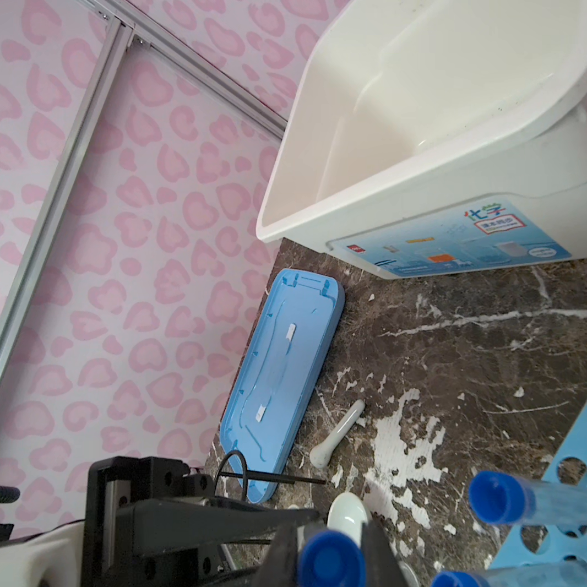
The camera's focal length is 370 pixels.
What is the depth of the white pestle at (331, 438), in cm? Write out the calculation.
Actual size: about 9.5 cm
Endpoints: (313, 466), (358, 399)
Size in the image = sqrt((358 - 313)^2 + (466 - 399)^2) = 81 px
Depth = focal length * actual size / size in the image = 370 * 9.5 / 81 = 43.4 cm
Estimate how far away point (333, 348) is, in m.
0.520
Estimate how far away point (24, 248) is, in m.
0.634
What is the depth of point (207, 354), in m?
0.821
